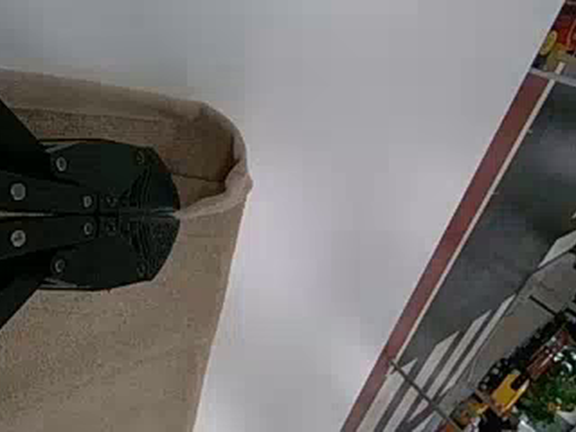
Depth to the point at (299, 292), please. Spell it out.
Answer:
Forty-one centimetres.
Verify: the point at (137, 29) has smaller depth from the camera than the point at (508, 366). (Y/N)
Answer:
Y.
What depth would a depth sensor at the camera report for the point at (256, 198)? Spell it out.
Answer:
Thirty centimetres.
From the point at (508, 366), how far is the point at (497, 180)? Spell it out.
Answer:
Seven hundred forty-nine centimetres.
